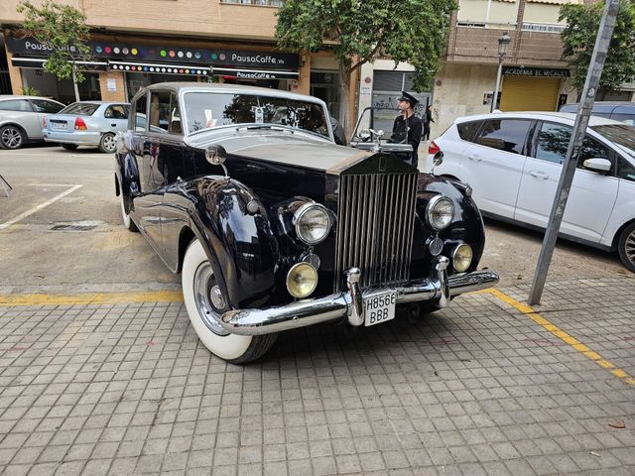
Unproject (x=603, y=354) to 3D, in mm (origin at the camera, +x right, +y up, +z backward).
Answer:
(2187, -891, -3457)

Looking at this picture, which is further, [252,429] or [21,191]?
[21,191]

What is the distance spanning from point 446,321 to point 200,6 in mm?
19338

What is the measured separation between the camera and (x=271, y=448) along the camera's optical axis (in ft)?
7.80

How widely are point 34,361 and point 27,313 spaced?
0.85 meters

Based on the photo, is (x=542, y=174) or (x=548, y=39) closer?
(x=542, y=174)

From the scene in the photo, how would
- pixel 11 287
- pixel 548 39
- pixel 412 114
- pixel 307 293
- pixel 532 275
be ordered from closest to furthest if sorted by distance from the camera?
pixel 307 293 → pixel 11 287 → pixel 532 275 → pixel 412 114 → pixel 548 39

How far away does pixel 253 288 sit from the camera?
106 inches

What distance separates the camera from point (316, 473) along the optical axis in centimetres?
223

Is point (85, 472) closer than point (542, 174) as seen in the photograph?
Yes

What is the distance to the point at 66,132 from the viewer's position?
12617 mm

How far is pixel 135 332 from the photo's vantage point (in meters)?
3.52

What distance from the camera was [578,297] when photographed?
14.8 feet

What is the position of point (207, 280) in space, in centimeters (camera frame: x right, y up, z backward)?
(-78, -30, -322)

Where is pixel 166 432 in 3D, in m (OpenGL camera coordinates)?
(-0.82, -1.06, -2.46)

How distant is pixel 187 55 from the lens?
20266 mm

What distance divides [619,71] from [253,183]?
821 inches

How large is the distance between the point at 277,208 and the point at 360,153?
0.74 m

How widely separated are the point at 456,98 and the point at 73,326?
865 inches

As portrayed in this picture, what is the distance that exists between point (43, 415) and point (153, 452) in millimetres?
766

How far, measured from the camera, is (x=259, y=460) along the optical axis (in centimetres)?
229

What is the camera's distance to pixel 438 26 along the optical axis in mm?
15727

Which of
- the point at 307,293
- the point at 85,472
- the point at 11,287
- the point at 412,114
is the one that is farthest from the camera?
the point at 412,114
